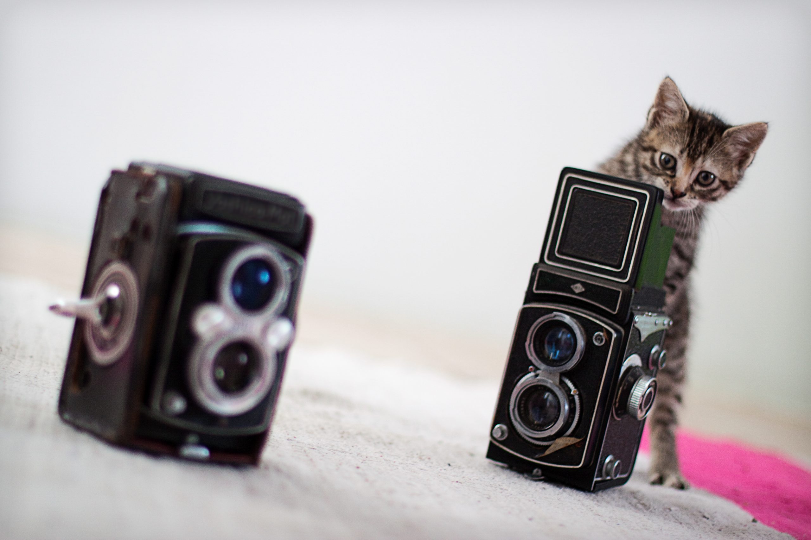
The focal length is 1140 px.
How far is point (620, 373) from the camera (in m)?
0.71
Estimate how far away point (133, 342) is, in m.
0.54
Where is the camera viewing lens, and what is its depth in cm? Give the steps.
Position in the image: (253, 285)
Edge pixels: (247, 310), (259, 259)
Span in the image = √((259 − 247)² + (310 − 259)²) = 52 px
Real span ≈ 2.6 cm
Depth = focal length × real span ÷ span in the image = 1140 × 2.6 ÷ 52 = 57.0 cm
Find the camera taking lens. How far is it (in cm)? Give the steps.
Position in the image: (542, 407)
Edge pixels: (510, 403), (579, 412)
Span in the image = √((579 − 510)² + (412 − 403)²) = 70 px
Real span ≈ 4.4 cm
Depth = focal length × real span ÷ span in the image = 1140 × 4.4 ÷ 70 = 71.7 cm
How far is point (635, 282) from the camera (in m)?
0.71
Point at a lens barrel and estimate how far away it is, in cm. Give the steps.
Position in the image: (555, 343)
Edge pixels: (537, 367), (573, 318)
Span in the image = √((573 − 537)² + (367 − 318)²) = 61 px
Real span ≈ 3.8 cm
Depth = focal length × real span ÷ span in the image = 1140 × 3.8 ÷ 61 = 71.0 cm
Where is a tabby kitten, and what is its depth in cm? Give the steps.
Position in the image: (687, 187)
Edge pixels: (664, 482), (674, 84)
Span in the image = √((674 − 664)² + (482 − 84)²) = 398 px
Real span ≈ 29.0 cm
Depth = focal length × real span ÷ span in the image = 1140 × 29.0 ÷ 398 = 83.1 cm
